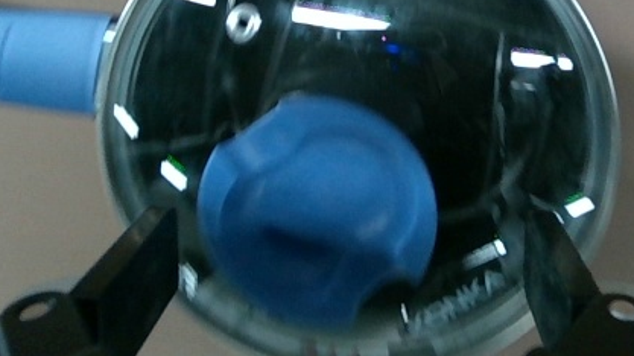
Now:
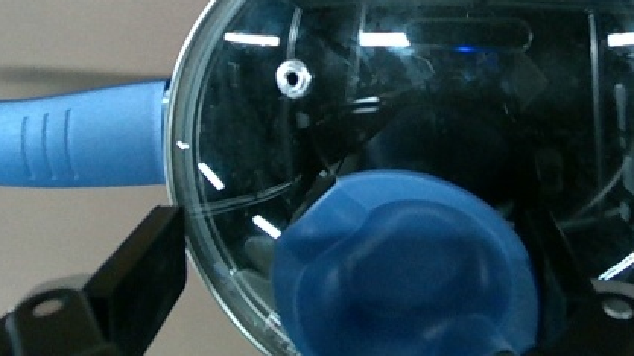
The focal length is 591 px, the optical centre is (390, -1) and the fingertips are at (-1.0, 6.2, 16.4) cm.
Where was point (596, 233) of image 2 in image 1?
[474, 224]
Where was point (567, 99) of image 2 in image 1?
[470, 105]
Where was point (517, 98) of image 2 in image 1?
[428, 94]
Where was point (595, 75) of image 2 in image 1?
[496, 89]
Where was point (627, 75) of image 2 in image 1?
[521, 94]
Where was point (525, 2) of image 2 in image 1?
[447, 10]
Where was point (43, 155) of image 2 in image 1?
out of view
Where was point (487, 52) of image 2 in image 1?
[408, 48]
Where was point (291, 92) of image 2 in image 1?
[237, 37]
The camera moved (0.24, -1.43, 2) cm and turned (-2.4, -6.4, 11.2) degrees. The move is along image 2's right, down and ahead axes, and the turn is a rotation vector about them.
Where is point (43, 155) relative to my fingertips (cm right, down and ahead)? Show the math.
Match in image 1: out of view, so can't triangulate
Depth ≈ 19.2 cm
Right of the camera ≈ -11.4 cm
Down from the camera ≈ 5.2 cm
Offset = (right, down, depth) - fingertips = (-11.4, 5.2, 19.2) - (-1.0, 6.2, 16.4) = (-10.4, -1.0, 2.8) cm
If I closed now, would that point be between the fingertips? no
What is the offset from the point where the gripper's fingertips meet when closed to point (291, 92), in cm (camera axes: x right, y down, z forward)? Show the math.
Match in image 1: (237, 37)
Lens distortion: small
Corrected for the turn = (237, 37) rotated by (2.4, 6.4, -11.2) degrees = (313, 34)
Parallax in y = 34 - 92 = -58 px
Pixels from centre = 34 - (-1) = 35 px
Depth = (focal length * move down - pixels from centre * move ahead) / parallax = (591 * (-1.43) - 35 * 2) / (-58) = (-845.13 - 70) / (-58) = -915.13 / (-58) = 15.8 cm
Right of the camera = (x - centre x) * depth / focal length = (291 - 390) * 15.8 / 591 = -2.6 cm
Down from the camera = (y - centre y) * depth / focal length = (92 - (-1)) * 15.8 / 591 = 2.5 cm
Offset = (right, down, depth) - fingertips = (-2.6, 2.5, 15.8) - (-1.0, 6.2, 16.4) = (-1.6, -3.7, -0.6) cm
If I closed now, would that point be between the fingertips? no
